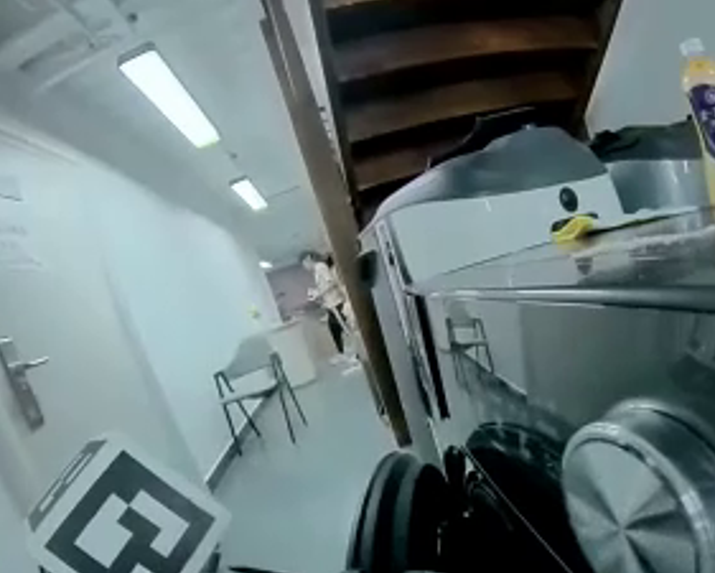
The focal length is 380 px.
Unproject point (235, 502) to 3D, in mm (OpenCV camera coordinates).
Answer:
(-693, 1136, 1825)

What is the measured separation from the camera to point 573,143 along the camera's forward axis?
0.77 m

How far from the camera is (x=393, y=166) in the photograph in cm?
174.5

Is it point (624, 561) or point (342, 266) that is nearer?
point (624, 561)

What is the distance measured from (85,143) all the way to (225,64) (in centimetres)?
97.2

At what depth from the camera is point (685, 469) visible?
60 millimetres

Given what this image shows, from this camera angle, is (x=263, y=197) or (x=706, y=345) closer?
(x=706, y=345)

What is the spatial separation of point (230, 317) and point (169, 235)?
38.68 inches

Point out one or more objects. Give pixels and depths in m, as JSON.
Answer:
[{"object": "knob", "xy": [662, 513], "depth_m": 0.062}]

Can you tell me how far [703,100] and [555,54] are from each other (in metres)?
1.37

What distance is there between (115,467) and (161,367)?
2.36 m

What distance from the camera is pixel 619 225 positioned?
42.7cm

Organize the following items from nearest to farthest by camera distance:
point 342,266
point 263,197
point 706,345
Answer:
point 706,345 < point 342,266 < point 263,197

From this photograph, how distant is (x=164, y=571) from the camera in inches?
4.58

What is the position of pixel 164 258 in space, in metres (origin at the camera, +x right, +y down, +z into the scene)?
(-1.410, -0.249, 2.764)

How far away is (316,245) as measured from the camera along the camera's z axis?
4.38 metres

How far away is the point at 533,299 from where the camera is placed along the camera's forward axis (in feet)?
0.48

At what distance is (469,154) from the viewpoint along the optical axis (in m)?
0.76
